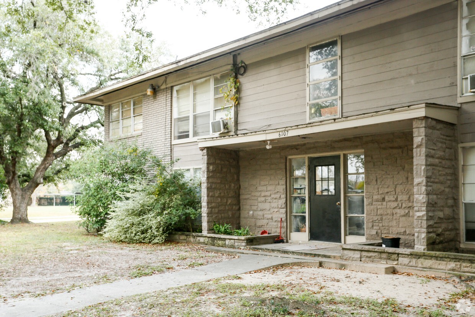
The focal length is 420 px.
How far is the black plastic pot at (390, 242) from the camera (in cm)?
784.0
